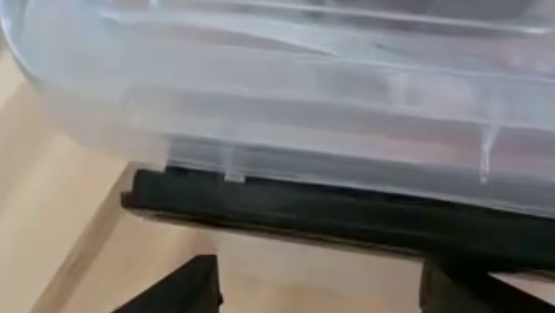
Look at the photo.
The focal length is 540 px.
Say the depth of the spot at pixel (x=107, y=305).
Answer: Around 22.7 centimeters.
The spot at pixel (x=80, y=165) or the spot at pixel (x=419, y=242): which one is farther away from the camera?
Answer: Looks like the spot at pixel (x=80, y=165).
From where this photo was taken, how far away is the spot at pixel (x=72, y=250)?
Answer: Around 24.3 centimeters.
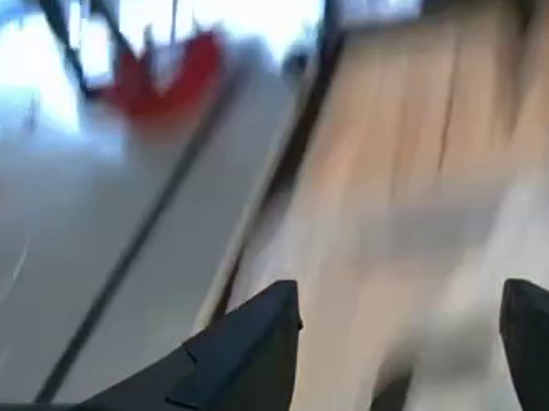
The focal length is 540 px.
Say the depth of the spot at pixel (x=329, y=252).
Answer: Around 42.1 centimeters.
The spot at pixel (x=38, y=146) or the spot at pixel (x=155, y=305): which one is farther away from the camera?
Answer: Looks like the spot at pixel (x=38, y=146).
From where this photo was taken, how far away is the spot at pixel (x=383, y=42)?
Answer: Around 62.3 centimeters.
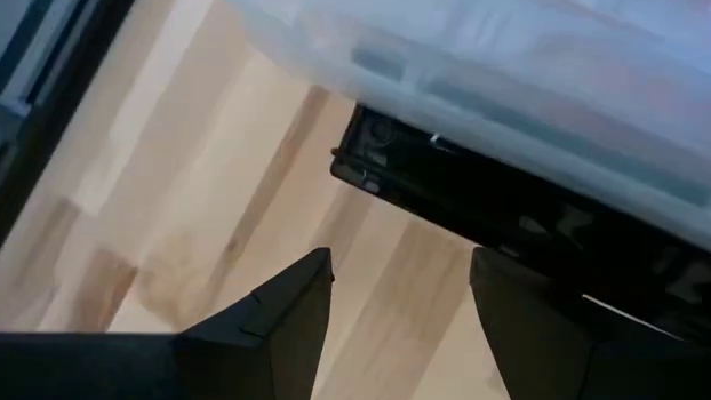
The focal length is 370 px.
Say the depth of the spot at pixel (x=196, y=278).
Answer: Around 21.1 centimeters.
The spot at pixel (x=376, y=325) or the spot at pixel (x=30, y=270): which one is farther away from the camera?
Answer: Looks like the spot at pixel (x=30, y=270).
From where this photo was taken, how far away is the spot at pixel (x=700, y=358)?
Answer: Around 3.8 centimeters.
